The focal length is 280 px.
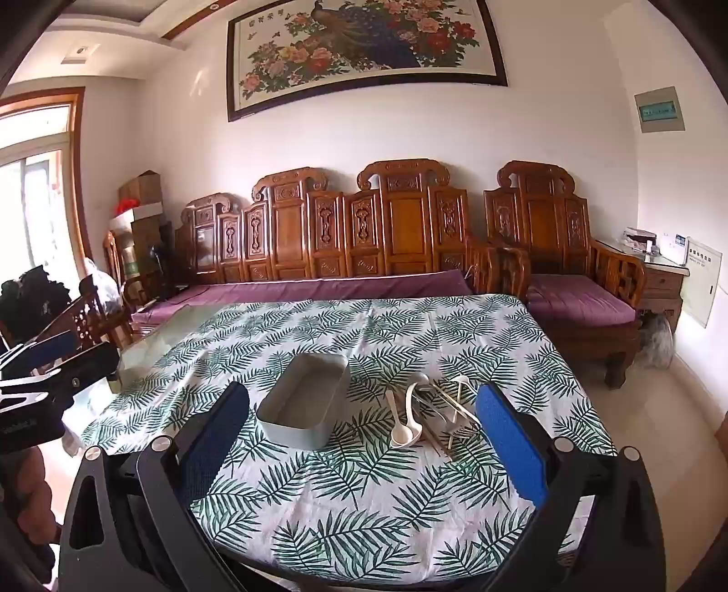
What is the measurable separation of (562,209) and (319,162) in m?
1.487

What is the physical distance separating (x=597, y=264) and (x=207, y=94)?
9.388ft

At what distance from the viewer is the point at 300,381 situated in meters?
0.574

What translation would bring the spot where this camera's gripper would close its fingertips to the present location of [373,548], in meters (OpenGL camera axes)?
(0.012, -0.256, -0.118)

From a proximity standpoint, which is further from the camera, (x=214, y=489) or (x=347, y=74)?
(x=347, y=74)

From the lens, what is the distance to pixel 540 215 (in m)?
1.310

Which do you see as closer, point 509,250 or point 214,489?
point 214,489

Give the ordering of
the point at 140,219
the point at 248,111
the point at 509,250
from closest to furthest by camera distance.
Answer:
the point at 509,250 < the point at 248,111 < the point at 140,219

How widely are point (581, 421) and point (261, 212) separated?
6.100 ft

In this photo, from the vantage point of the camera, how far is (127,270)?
5.171 ft

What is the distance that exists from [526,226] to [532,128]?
0.626 meters

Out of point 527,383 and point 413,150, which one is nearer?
point 527,383

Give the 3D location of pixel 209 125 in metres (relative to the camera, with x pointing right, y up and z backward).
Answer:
(-1.129, 1.344, -1.510)

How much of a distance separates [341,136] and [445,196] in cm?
71.1

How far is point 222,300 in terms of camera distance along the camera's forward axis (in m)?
1.457

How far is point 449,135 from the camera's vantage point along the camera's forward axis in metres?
1.326

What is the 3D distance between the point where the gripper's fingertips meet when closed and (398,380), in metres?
0.450

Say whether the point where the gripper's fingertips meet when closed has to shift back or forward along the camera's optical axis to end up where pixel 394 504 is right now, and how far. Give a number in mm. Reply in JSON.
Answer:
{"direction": "forward", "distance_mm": 178}

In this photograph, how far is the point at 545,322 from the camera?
3.011ft

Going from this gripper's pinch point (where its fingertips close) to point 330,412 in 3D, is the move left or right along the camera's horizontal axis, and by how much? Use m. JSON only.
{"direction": "left", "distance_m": 0.053}

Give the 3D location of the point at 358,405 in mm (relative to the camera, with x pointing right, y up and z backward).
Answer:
(-8, -183, -505)

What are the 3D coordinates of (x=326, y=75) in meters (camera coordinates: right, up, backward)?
(-0.217, 1.414, -1.269)

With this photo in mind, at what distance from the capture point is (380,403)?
0.502 m

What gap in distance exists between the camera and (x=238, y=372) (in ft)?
2.052

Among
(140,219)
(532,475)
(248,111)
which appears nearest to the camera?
(532,475)

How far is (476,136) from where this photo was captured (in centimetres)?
129.1

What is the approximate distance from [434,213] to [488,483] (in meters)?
1.392
